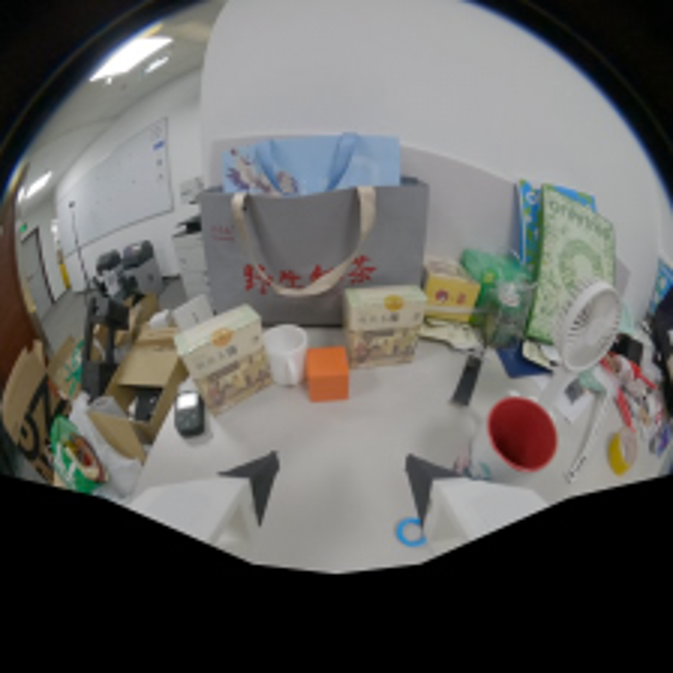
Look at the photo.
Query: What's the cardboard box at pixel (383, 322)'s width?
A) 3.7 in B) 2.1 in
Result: A
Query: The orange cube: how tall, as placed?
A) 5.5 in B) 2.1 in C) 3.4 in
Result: B
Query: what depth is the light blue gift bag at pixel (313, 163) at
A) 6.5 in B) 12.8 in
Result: B
